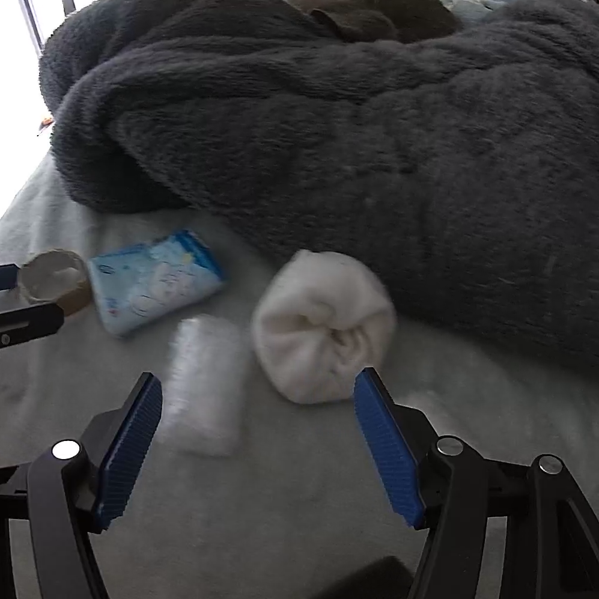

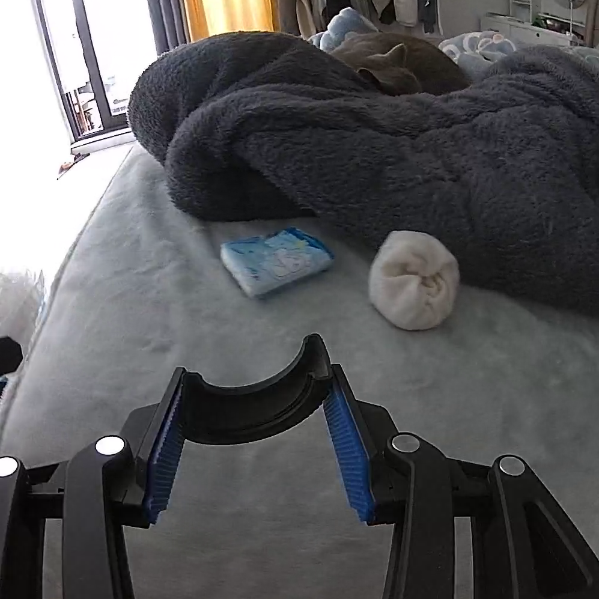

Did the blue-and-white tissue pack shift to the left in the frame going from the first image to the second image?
No.
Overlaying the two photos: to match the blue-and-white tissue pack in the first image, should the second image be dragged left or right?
Left.
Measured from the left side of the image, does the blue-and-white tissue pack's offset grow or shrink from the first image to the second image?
Grow.
